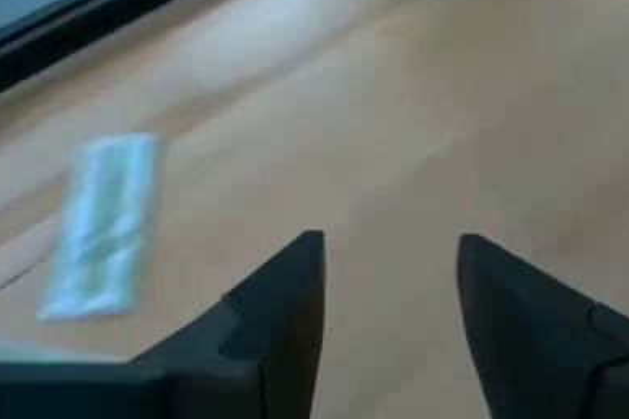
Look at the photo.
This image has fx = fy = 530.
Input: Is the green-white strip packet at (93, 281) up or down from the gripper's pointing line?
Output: Go down.
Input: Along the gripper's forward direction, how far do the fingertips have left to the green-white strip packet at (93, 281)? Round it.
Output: Roughly 0.10 metres ahead of the tips.
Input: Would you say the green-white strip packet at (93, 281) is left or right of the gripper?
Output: Left, that's it.
